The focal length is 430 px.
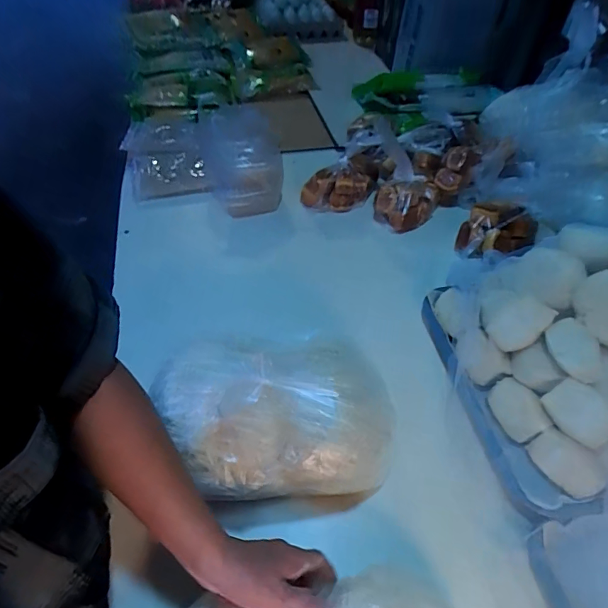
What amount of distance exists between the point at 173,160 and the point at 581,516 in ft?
3.372

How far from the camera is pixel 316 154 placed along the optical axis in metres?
1.107

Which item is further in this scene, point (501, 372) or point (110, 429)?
point (501, 372)

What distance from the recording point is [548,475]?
56.0cm

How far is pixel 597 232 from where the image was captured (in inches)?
23.98

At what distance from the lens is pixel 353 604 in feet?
1.369

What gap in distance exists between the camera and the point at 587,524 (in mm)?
533

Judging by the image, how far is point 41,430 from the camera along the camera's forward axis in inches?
10.43

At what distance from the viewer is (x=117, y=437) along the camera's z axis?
38.1cm

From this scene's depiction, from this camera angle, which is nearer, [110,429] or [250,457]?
[110,429]

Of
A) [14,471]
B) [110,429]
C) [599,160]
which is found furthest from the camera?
[599,160]

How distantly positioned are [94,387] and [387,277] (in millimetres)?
638

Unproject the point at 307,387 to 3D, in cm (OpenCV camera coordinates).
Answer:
(0.5, 10.1, 52.2)

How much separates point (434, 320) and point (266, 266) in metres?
0.374

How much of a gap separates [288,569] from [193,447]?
16.2 centimetres

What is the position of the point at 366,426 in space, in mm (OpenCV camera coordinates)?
(74, 147, 522)

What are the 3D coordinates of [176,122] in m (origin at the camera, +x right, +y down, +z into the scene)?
(-0.352, -0.501, 1.203)

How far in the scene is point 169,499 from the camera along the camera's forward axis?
0.396 metres

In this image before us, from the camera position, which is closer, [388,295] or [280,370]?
[280,370]

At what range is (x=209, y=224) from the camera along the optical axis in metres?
0.959

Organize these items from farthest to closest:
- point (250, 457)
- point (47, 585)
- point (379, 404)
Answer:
point (379, 404)
point (250, 457)
point (47, 585)

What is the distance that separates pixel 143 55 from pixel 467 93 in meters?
1.155

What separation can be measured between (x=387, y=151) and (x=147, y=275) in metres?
0.584
